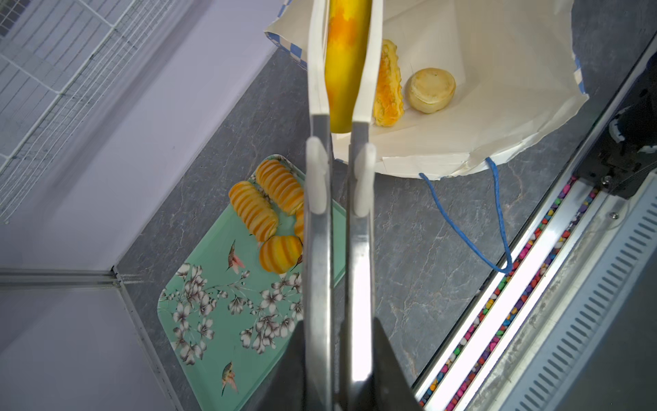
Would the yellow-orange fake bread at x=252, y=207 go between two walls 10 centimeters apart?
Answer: yep
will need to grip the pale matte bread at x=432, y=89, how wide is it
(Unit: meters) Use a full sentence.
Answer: To fit around the pale matte bread at x=432, y=89, the fingers should spread 0.077 meters.
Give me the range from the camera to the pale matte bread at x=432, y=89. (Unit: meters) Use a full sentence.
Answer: In camera coordinates, the pale matte bread at x=432, y=89 has a depth of 0.421 meters.
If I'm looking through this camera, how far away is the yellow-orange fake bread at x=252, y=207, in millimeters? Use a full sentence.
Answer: The depth of the yellow-orange fake bread at x=252, y=207 is 486 millimeters.
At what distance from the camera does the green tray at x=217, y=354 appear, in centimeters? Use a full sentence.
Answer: In camera coordinates, the green tray at x=217, y=354 has a depth of 47.1 centimeters.
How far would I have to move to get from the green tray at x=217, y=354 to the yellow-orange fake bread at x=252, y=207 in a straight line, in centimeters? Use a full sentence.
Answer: The vector from the green tray at x=217, y=354 to the yellow-orange fake bread at x=252, y=207 has a length of 28.8 centimeters.
